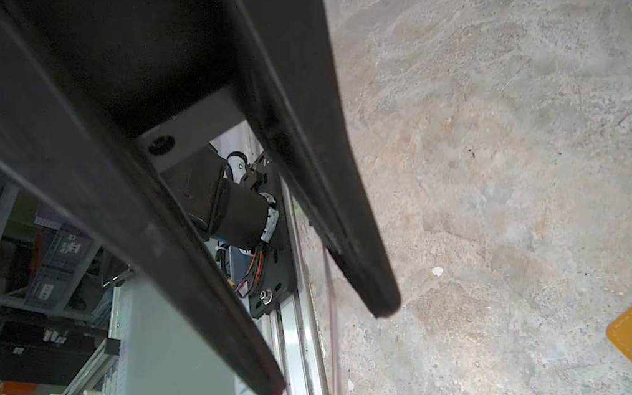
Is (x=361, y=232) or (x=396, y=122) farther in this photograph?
(x=396, y=122)

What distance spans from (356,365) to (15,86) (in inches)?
11.72

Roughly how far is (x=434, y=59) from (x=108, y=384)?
0.731m

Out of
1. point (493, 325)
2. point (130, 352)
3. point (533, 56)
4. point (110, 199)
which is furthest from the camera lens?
point (130, 352)

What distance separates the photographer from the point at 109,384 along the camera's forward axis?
0.734m

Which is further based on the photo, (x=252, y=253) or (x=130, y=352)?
(x=130, y=352)

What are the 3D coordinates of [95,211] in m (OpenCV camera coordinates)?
(-0.037, 0.003, 0.072)

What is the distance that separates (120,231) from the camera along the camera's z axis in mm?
73

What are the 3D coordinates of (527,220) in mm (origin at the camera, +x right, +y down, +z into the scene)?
(132, 15, 257)

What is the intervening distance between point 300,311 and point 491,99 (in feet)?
0.776

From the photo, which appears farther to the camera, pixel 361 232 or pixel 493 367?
pixel 493 367

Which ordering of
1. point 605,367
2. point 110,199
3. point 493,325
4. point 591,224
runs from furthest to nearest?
point 493,325 > point 591,224 > point 605,367 > point 110,199

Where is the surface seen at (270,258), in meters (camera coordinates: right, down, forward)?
(-0.050, 0.064, 0.450)

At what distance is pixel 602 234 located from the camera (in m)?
0.222

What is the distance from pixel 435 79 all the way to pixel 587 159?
153 mm

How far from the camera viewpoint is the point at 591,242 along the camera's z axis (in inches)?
8.82

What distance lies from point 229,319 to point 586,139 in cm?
25.2

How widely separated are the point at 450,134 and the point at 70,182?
301 millimetres

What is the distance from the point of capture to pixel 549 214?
0.815ft

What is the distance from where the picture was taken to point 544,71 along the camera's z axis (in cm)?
28.9

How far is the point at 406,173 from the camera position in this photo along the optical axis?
1.161ft

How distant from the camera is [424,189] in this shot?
33.2 cm

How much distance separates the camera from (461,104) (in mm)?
334
